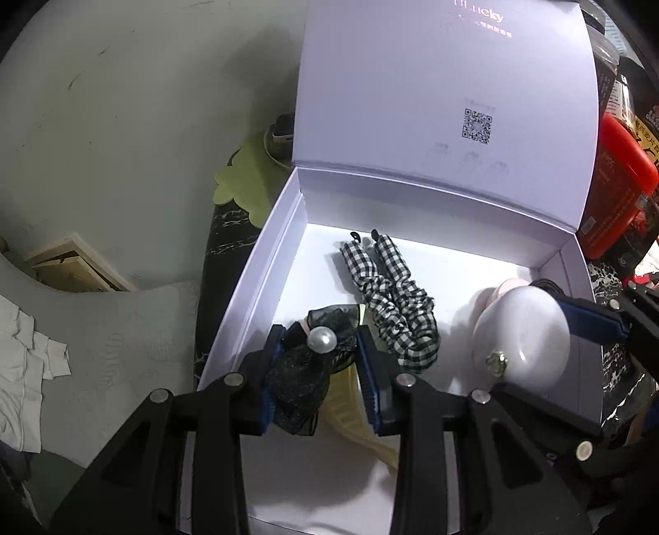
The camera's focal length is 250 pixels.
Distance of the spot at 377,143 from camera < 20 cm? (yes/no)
Yes
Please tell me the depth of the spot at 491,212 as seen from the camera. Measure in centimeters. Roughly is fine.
14
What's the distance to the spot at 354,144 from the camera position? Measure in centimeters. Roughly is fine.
14
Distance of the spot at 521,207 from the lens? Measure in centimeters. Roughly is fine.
13
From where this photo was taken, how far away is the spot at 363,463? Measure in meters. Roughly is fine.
0.11
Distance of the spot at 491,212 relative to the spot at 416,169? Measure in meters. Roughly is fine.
0.06
